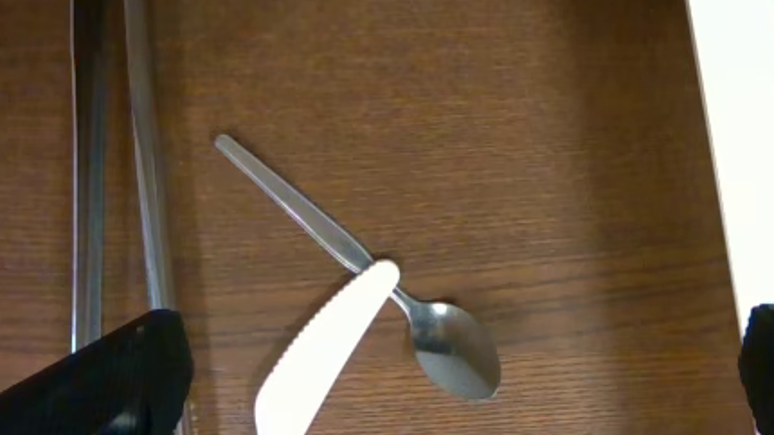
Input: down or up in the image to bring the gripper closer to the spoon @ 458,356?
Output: Down
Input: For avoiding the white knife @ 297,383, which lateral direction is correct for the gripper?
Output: Right
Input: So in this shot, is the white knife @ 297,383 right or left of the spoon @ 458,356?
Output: Left
